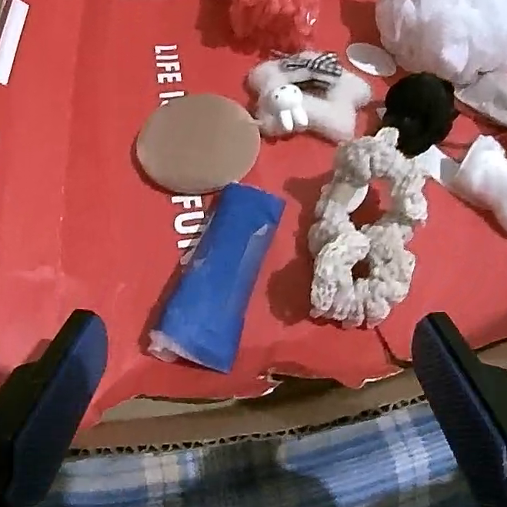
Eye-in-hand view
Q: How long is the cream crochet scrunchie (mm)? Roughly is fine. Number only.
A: 76
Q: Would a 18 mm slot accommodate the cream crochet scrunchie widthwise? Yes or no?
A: no
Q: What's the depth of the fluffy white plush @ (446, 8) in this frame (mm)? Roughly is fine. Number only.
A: 223
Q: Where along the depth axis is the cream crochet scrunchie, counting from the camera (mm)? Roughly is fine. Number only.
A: 160
